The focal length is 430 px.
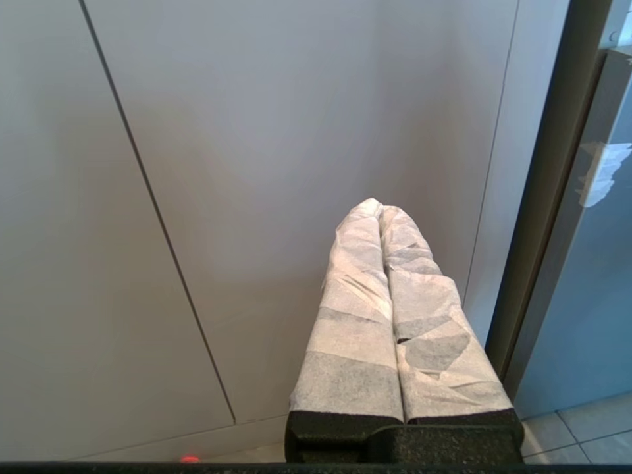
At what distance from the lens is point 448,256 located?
2.324 ft

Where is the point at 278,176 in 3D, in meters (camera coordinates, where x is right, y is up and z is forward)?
(-0.048, 0.078, 0.551)

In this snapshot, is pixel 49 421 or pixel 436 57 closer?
pixel 436 57

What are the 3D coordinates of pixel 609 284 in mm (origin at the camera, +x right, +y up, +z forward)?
(501, -80, 692)

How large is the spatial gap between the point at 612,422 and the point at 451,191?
0.779 m

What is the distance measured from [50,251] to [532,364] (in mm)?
834

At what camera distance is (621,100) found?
0.485 meters

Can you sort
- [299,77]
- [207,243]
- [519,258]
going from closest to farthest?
[299,77] → [207,243] → [519,258]

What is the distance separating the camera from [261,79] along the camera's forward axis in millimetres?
471

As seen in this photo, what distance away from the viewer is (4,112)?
441 millimetres

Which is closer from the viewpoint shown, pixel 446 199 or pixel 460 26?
pixel 460 26

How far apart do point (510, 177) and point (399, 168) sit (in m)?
0.190

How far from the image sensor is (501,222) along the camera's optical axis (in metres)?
0.689

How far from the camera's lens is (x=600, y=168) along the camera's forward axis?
1.767 ft

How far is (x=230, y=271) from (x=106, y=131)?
0.250m

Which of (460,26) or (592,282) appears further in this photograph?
(592,282)

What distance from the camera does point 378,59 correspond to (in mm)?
483

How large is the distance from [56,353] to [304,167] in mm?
475

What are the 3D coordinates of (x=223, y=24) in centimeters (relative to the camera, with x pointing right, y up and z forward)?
(-9.1, 21.1, 43.0)

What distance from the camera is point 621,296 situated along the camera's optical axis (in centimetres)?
72.4

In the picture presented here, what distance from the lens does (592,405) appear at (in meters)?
0.978

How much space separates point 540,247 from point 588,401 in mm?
536

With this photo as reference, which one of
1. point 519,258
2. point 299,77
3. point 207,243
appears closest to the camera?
point 299,77
